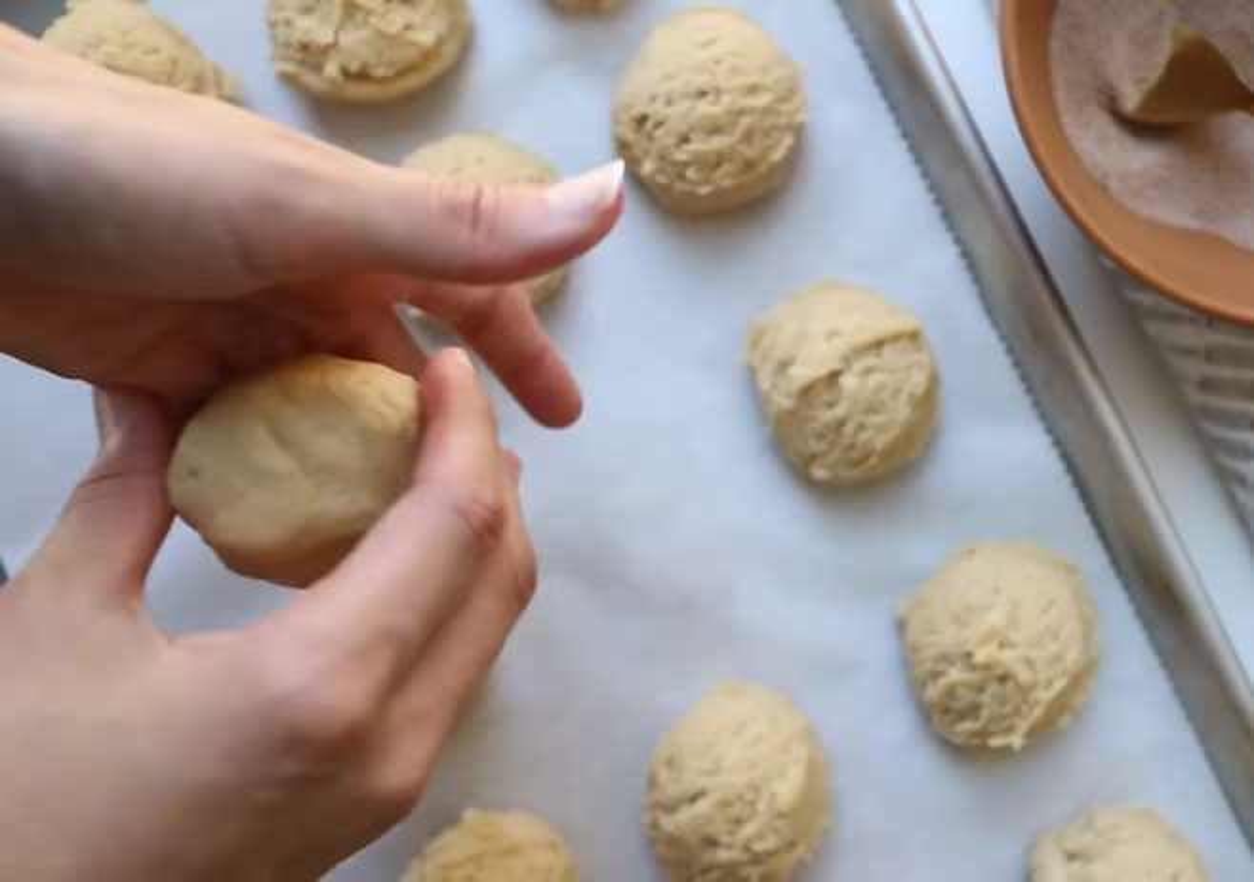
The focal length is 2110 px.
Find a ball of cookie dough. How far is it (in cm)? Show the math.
Pixel: (296, 465)
Opposite edges: (193, 528), (416, 385)
Apparent size = sqrt((416 - 193)^2 + (528 - 385)^2) = 265 px
Real size ≈ 4.9 cm
Depth = focal length * real size / apparent size = 2110 * 4.9 / 265 = 39.0 cm
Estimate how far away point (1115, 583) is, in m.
0.49
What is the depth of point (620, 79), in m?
0.51
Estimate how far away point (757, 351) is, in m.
0.50
